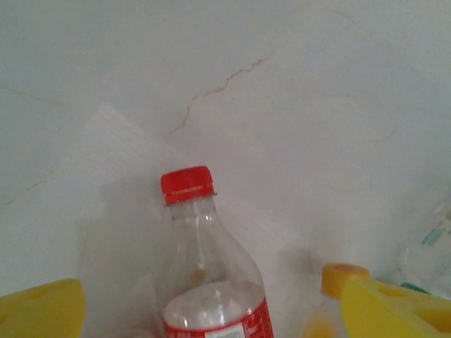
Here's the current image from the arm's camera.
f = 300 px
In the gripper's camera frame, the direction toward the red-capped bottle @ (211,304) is down.
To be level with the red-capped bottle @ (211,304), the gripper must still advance 45 mm.
